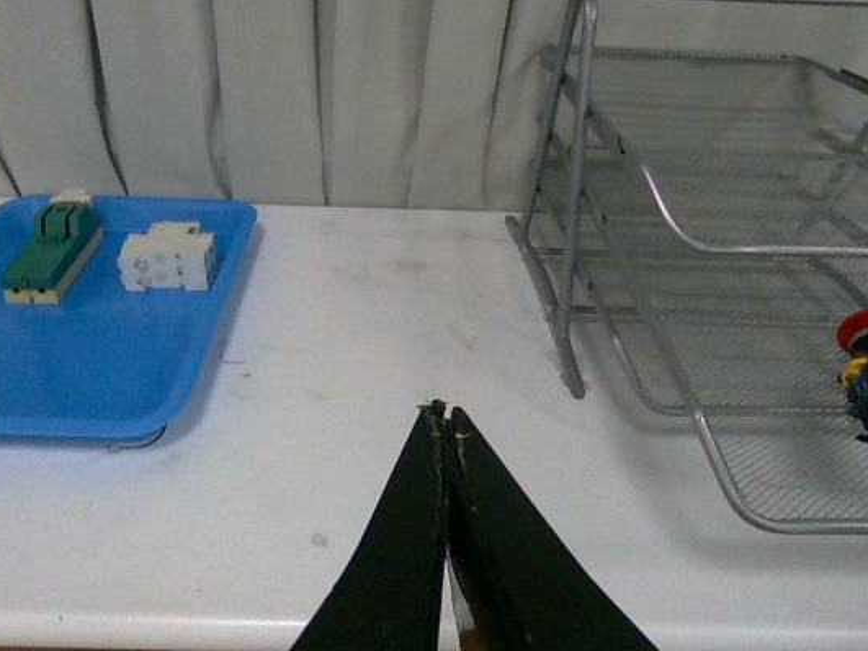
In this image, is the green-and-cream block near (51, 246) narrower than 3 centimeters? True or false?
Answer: False.
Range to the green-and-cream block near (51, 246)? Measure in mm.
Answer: 602 millimeters.
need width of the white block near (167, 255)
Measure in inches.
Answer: 3.3 inches.
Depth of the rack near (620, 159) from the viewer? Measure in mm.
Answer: 429 millimeters.
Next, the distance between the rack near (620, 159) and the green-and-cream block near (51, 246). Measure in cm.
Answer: 49.6 centimeters.
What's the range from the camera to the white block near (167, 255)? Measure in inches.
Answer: 23.0 inches.
